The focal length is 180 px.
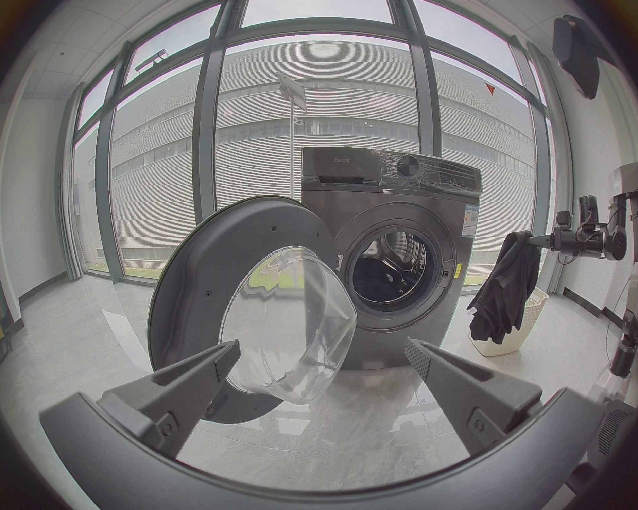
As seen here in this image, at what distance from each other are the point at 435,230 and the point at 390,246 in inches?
11.37

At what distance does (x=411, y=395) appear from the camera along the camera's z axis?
53.9 centimetres

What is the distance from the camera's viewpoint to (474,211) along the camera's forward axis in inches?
18.20

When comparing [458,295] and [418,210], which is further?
[458,295]

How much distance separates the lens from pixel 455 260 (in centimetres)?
51.7

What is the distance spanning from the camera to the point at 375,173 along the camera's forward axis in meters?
0.438

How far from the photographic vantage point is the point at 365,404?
528 millimetres

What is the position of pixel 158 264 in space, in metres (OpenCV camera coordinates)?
(-1.456, 0.089, 1.259)

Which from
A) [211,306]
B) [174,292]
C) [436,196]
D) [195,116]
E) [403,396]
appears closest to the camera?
[174,292]

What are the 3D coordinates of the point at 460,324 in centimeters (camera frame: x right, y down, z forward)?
(91.1, 45.2, 90.8)

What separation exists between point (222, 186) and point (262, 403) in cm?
125.7

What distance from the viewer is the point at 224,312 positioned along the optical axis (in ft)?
0.679

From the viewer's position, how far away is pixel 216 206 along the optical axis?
44.61 inches

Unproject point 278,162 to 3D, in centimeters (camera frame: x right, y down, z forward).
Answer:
(-25.8, -59.5, 104.1)

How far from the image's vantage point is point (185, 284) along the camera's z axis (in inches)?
6.62

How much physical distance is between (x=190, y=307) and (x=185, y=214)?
129.5 cm

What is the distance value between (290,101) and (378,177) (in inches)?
37.99

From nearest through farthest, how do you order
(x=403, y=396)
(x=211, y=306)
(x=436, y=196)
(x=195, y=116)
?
1. (x=211, y=306)
2. (x=436, y=196)
3. (x=403, y=396)
4. (x=195, y=116)

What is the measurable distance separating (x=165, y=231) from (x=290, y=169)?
1122 millimetres

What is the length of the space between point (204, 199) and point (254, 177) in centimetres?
36.8

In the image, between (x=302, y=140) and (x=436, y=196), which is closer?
(x=436, y=196)

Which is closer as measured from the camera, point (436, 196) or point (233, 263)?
point (233, 263)

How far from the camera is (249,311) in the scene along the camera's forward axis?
23.5cm
